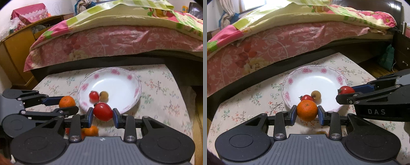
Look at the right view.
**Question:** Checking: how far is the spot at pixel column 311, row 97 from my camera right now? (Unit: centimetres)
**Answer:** 22.2

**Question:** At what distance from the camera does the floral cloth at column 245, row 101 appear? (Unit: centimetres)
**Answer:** 24.6

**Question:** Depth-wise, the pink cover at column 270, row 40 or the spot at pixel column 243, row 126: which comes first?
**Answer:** spot at pixel column 243, row 126

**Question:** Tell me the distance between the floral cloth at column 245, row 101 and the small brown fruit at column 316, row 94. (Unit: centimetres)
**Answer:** 21.9

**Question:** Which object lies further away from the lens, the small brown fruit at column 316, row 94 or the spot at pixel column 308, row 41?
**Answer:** spot at pixel column 308, row 41

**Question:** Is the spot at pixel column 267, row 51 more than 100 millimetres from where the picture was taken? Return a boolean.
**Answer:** True

